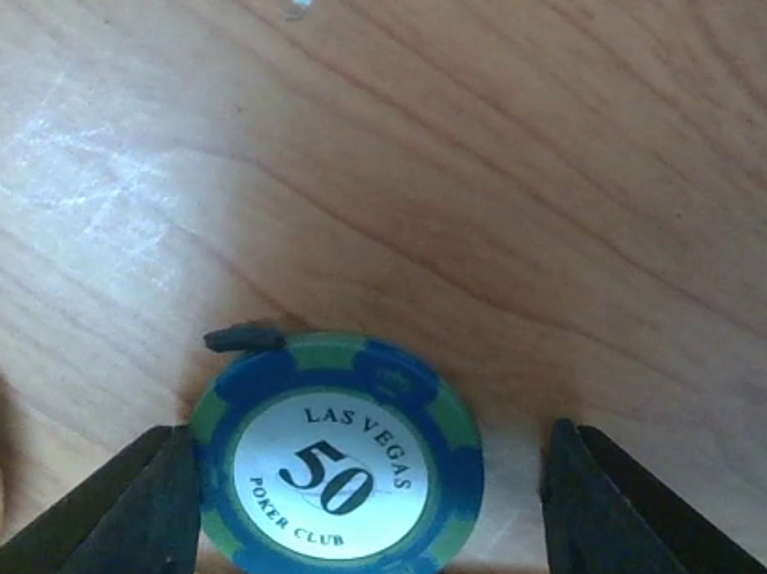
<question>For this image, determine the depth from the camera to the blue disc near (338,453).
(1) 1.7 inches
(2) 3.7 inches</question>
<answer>(2)</answer>
